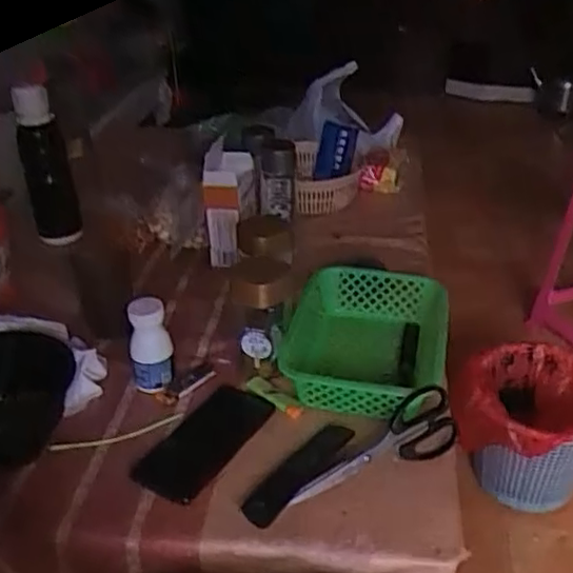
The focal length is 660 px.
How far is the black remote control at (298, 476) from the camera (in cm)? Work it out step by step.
Edge pixels: (247, 519), (346, 427)
Actual span across the line of sight ≈ 13.7 cm
Apparent span = √((346 - 247)² + (519 - 427)²) = 135 px
Depth = focal length × actual span / apparent span = 660 × 13.7 / 135 = 67.0 cm
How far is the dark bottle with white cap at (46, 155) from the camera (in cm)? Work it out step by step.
Edge pixels: (26, 84), (65, 245)
Actual span across the line of sight ≈ 25.9 cm
Apparent span = √((65 - 26)² + (245 - 84)²) = 166 px
Depth = focal length × actual span / apparent span = 660 × 25.9 / 166 = 103.0 cm
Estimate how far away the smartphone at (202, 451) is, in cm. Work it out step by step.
Edge pixels: (250, 392), (154, 493)
Actual span across the line of sight ≈ 15.1 cm
Apparent span = √((250 - 154)² + (493 - 392)²) = 139 px
Depth = focal length × actual span / apparent span = 660 × 15.1 / 139 = 71.7 cm
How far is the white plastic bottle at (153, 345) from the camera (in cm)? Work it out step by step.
Edge pixels: (148, 296), (154, 393)
Actual span across the line of sight ≈ 11.3 cm
Apparent span = √((154 - 148)² + (393 - 296)²) = 97 px
Depth = focal length × actual span / apparent span = 660 × 11.3 / 97 = 76.9 cm
